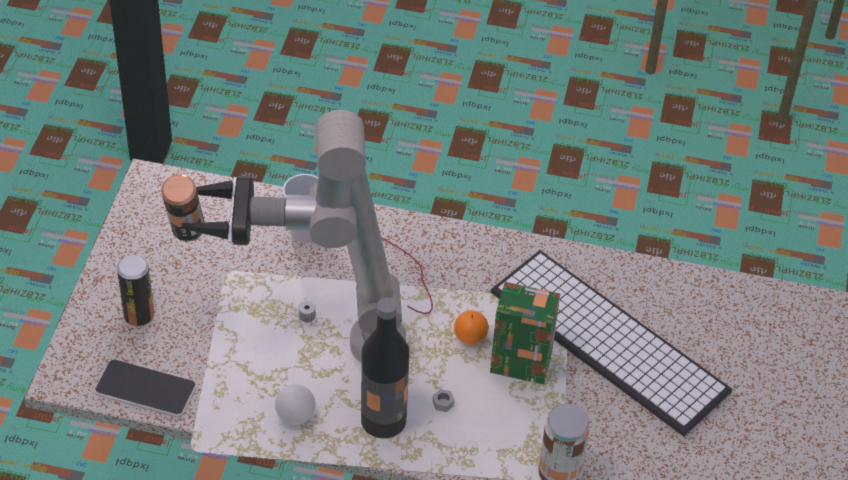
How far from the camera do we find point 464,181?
4632 millimetres

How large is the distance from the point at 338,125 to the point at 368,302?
15.21 inches

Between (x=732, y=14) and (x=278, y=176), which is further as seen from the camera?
(x=732, y=14)

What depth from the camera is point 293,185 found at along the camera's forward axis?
3221 mm

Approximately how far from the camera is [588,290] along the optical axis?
3.183 m

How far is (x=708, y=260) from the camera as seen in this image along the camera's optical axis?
4.485 metres

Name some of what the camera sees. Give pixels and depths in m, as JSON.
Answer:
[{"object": "bottle", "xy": [384, 375], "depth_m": 2.852}, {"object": "jar", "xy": [564, 443], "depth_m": 2.828}]

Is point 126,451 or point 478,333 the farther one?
point 126,451

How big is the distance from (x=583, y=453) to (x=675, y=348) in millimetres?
335

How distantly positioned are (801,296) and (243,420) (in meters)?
1.010

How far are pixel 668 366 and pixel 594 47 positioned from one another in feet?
6.695

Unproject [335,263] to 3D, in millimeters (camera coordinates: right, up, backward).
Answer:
(-157, -42, -3228)

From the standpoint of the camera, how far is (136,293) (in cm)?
304.9

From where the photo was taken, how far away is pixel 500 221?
454.6 cm

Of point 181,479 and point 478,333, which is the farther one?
point 181,479

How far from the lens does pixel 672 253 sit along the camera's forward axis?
4.496 metres

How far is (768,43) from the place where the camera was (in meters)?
5.014

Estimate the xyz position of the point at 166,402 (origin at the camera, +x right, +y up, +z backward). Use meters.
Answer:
(-0.426, -0.269, -3.007)
